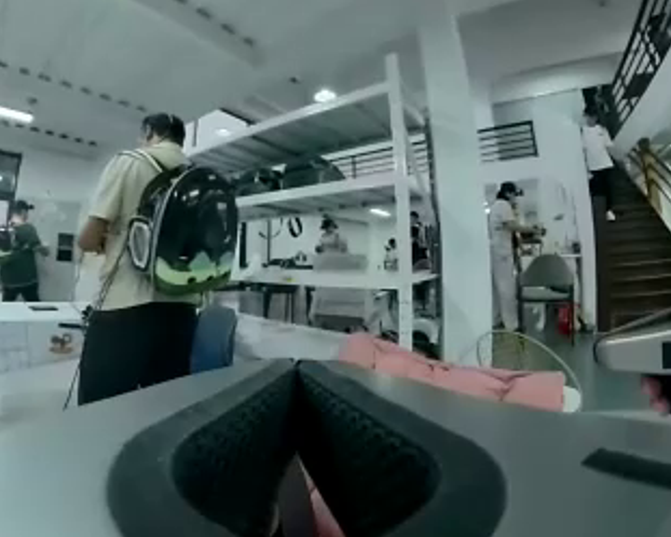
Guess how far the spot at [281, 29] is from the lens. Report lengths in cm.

about 212.6 centimetres

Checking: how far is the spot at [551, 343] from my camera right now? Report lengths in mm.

about 2812 millimetres

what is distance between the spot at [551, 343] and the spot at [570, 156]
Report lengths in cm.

about 204.3 centimetres

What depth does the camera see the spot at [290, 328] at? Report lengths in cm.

about 217.0 centimetres

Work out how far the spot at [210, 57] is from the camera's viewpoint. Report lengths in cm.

about 238.7 centimetres

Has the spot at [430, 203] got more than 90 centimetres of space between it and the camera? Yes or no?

yes

